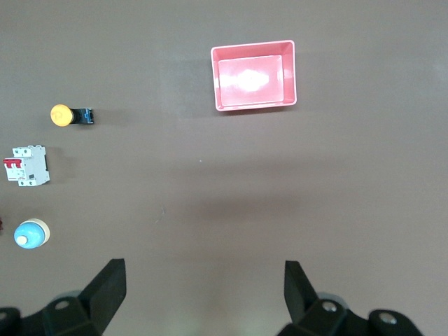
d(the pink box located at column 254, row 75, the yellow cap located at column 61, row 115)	0.368 meters
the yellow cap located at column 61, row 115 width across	0.040 meters
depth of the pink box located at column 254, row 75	0.539 meters
